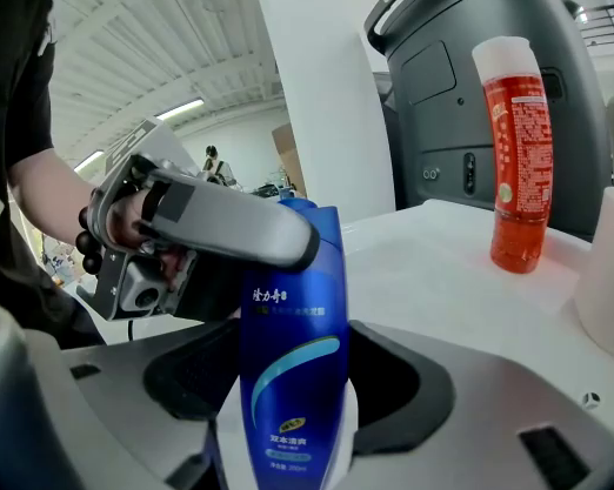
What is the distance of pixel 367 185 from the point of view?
484 mm

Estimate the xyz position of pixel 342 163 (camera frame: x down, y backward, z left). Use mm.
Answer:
(-222, -459, -100)

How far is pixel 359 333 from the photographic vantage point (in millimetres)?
75

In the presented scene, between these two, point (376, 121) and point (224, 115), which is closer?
point (376, 121)

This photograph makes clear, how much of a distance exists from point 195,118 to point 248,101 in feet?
3.945

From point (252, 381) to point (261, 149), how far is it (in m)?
4.002

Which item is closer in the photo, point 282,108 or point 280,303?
point 280,303

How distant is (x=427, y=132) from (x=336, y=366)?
52.6 cm

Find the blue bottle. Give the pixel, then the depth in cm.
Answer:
(293, 353), 6.8 cm

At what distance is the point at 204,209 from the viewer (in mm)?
66

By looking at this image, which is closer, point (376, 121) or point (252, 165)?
point (376, 121)

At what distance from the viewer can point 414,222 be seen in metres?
0.276

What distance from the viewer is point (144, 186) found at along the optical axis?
0.290 ft

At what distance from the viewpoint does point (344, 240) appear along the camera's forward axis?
10.96 inches

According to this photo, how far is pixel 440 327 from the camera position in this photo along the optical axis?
0.157m

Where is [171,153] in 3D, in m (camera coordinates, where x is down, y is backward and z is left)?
(-0.068, -0.102, 0.100)

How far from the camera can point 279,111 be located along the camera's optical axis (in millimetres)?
3164

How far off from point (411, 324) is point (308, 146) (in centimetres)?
45.9
